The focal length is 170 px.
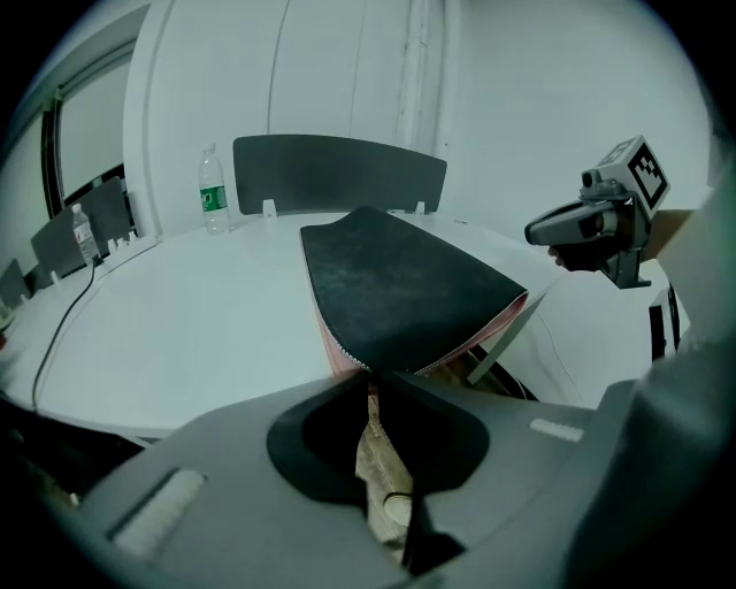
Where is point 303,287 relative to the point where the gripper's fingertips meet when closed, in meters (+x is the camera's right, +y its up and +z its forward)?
(-0.087, 0.059, 0.087)

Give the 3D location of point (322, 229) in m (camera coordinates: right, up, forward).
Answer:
(-0.099, 0.132, 0.347)

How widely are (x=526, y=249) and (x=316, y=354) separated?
0.816 m

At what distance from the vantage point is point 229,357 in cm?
11.1

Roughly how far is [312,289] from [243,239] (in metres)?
0.270

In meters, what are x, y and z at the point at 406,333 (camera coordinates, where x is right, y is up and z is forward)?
(0.031, -0.035, 0.142)

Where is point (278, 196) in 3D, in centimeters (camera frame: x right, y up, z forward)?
(-28.5, 30.1, 46.8)

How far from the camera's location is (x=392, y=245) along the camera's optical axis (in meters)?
0.244

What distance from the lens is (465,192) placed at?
80.5 cm

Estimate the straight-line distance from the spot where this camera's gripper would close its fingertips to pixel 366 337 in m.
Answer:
0.034

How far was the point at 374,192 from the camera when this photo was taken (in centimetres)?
59.3

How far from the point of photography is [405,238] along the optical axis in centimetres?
25.2

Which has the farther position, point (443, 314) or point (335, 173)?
point (335, 173)

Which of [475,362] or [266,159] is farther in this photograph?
[475,362]

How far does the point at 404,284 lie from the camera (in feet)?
0.590

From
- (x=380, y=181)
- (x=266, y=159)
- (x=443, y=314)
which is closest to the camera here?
(x=443, y=314)

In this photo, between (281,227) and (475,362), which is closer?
(281,227)

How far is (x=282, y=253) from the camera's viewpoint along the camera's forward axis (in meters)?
0.271

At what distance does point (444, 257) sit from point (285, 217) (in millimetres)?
494

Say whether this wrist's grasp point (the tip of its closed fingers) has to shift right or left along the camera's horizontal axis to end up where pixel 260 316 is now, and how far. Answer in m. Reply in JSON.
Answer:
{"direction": "left", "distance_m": 0.114}

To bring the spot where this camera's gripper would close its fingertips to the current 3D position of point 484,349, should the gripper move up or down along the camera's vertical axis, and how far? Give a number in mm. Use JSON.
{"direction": "down", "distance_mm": 294}

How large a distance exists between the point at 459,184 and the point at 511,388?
4.021ft

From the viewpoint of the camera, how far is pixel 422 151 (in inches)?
26.29

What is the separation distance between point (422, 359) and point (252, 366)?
130mm

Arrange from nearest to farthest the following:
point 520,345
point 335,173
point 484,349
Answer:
point 335,173 < point 520,345 < point 484,349

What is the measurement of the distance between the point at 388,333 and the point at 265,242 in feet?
1.024

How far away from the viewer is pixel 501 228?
2.261 feet
